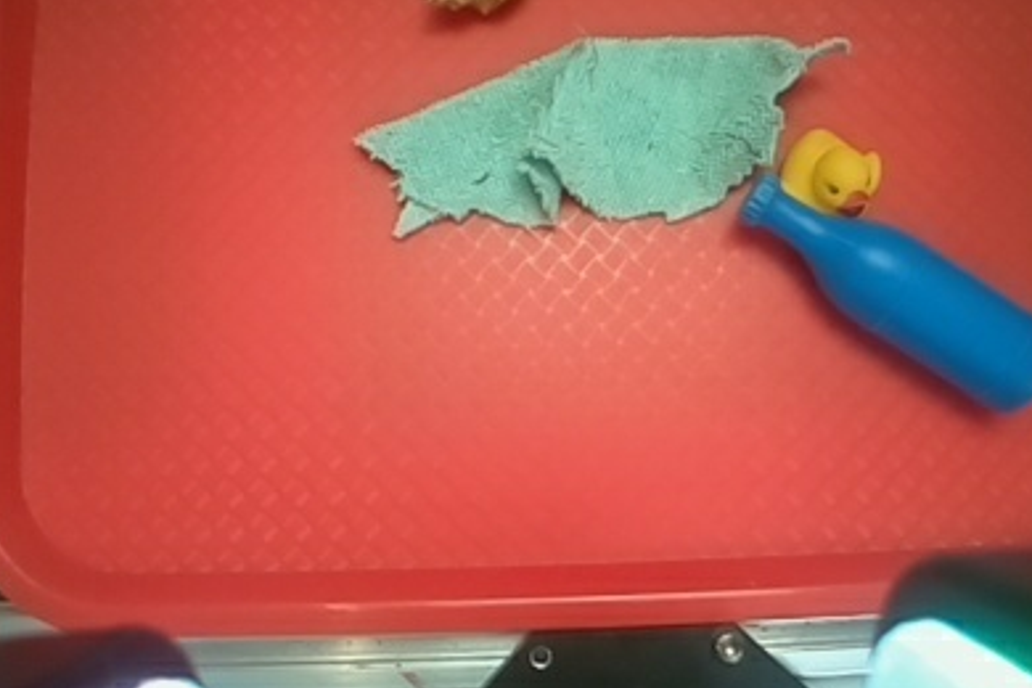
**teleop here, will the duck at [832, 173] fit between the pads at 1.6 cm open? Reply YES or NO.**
NO

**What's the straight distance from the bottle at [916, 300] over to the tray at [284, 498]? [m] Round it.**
about 0.22 m

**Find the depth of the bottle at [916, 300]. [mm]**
about 277 mm

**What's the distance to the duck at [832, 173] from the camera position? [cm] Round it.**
about 29 cm

